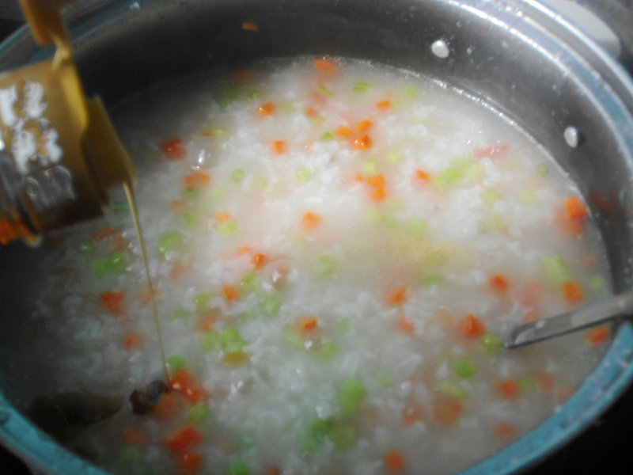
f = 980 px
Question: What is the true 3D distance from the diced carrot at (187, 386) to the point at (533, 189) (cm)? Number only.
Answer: 15.1

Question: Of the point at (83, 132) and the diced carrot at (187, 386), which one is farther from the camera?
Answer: diced carrot at (187, 386)

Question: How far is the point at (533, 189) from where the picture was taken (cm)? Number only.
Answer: 37.4

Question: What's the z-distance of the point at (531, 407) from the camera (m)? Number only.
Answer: 0.319

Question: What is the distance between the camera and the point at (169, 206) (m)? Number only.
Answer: 0.374

